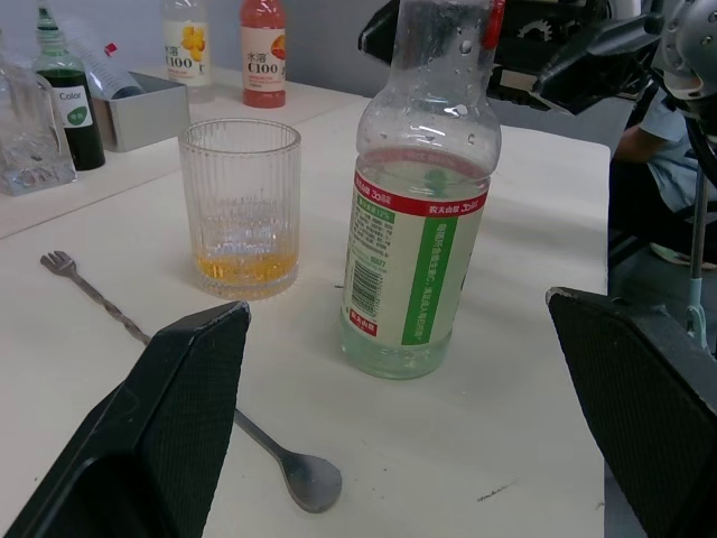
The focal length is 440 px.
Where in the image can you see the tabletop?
(527,450)

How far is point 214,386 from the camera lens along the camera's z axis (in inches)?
3.07

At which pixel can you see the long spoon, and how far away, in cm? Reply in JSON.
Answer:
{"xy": [312, 481], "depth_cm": 17.7}

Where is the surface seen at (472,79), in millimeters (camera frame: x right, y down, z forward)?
(44, -74, 171)

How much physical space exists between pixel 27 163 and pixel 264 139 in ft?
0.726

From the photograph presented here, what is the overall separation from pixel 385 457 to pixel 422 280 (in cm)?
7.9

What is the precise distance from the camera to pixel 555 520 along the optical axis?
171 millimetres

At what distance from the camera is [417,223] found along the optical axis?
187 millimetres

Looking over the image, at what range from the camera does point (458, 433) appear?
0.668 feet

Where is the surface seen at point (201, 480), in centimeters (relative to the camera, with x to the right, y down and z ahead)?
(-2.6, 3.4, 7.1)

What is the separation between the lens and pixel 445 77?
17.1 cm

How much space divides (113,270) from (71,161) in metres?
0.166

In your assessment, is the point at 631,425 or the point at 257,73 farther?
the point at 257,73

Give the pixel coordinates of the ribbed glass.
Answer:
(240, 207)

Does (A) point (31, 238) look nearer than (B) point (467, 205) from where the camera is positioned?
No

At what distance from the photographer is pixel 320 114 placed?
2.113 feet

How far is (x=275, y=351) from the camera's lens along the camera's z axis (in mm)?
241

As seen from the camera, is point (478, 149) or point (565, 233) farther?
point (565, 233)

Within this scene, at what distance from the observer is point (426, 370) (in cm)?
23.2

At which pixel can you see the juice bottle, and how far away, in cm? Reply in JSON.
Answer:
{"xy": [426, 212], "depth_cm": 18.5}

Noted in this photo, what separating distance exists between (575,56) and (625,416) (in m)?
0.118
